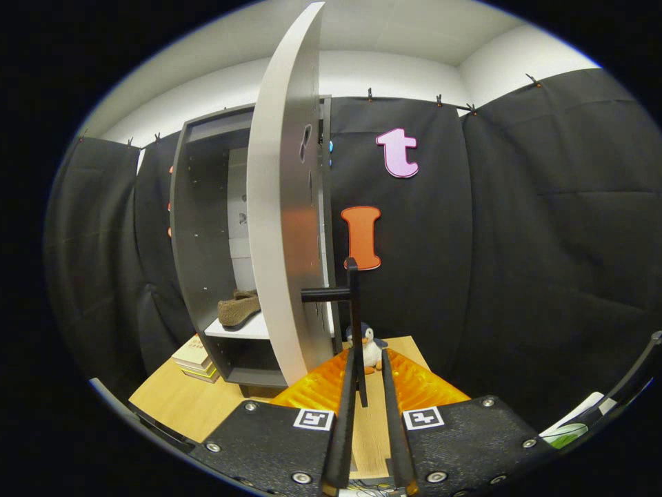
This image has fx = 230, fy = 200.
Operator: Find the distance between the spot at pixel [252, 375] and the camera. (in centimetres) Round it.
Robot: 52 centimetres.
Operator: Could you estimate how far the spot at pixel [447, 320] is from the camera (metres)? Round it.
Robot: 0.93 metres.
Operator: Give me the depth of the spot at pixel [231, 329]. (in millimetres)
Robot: 476 millimetres.
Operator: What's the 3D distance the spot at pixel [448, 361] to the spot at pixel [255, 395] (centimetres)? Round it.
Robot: 99 centimetres.
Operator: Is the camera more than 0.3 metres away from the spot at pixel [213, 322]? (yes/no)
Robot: Yes.
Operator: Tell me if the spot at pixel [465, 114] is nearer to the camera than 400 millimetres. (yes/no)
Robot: No.
